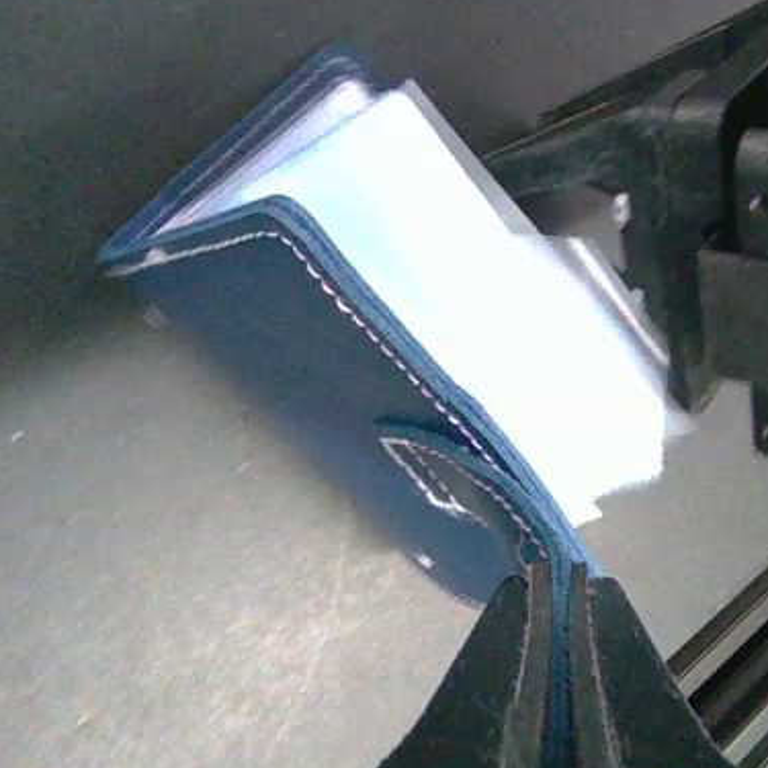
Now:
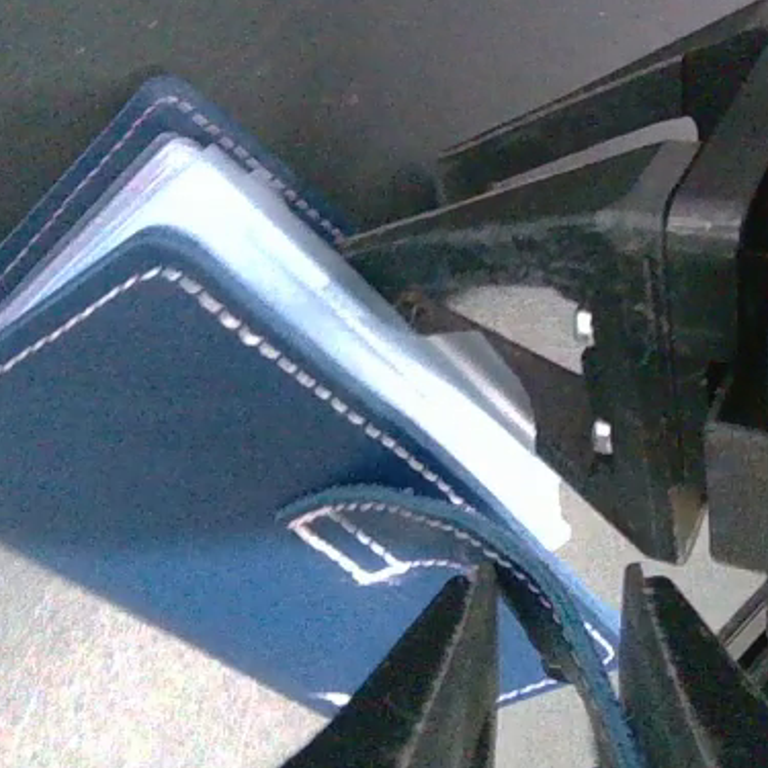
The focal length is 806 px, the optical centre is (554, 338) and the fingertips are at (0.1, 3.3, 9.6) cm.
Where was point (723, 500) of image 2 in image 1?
[712, 322]
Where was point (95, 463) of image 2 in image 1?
[258, 336]
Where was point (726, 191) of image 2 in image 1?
[718, 93]
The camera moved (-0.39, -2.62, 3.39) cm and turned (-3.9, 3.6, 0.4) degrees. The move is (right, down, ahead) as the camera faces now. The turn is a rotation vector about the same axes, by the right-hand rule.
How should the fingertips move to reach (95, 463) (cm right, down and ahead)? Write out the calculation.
Match in image 1: (258, 336)
Lens distortion: small
Corrected for the turn = (258, 336) rotated by (3.9, -3.6, -0.4) degrees = (198, 283)
Shift in y = 283 - 463 = -180 px
Pixels from centre = 283 - 338 = -55 px
Depth = (focal length * move down - pixels from centre * move ahead) / shift = (806 * (-2.62) - (-55) * 3.39) / (-180) = (-2111.72 - (-186.45)) / (-180) = -1925.27 / (-180) = 10.7 cm
Right of the camera = (x - centre x) * depth / focal length = (95 - 554) * 10.7 / 806 = -6.1 cm
Down from the camera = (y - centre y) * depth / focal length = (463 - 338) * 10.7 / 806 = 1.7 cm
From the fingertips = (right, down, depth) - fingertips = (-6.1, 1.7, 10.7) - (0.1, 3.3, 9.6) = (-6.2, -1.6, 1.1) cm
If I closed now, would that point be between the fingertips? no
